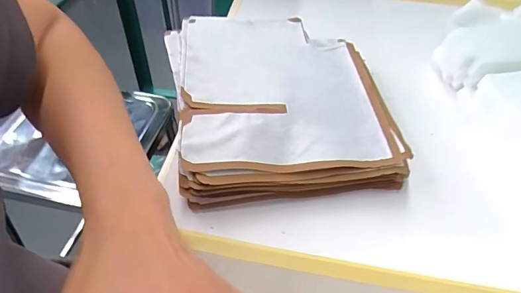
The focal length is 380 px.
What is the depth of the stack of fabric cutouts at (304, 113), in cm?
41.1
